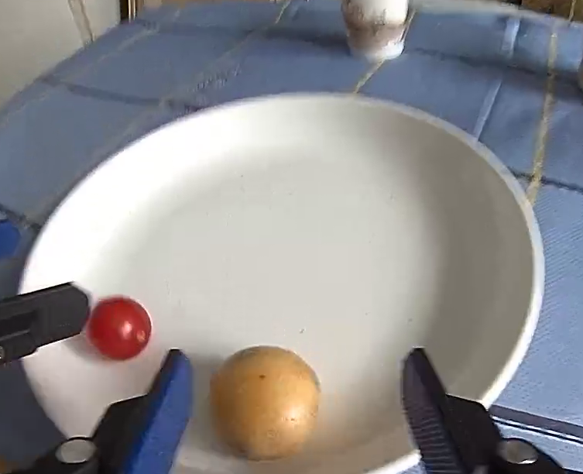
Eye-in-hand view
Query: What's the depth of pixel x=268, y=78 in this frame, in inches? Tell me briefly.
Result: The camera is 16.7 inches from pixel x=268, y=78.
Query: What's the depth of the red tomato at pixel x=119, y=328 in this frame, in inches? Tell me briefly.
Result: The camera is 7.9 inches from the red tomato at pixel x=119, y=328.
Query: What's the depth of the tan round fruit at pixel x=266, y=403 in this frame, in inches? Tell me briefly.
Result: The camera is 6.4 inches from the tan round fruit at pixel x=266, y=403.
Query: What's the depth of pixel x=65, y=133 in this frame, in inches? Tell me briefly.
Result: The camera is 16.0 inches from pixel x=65, y=133.
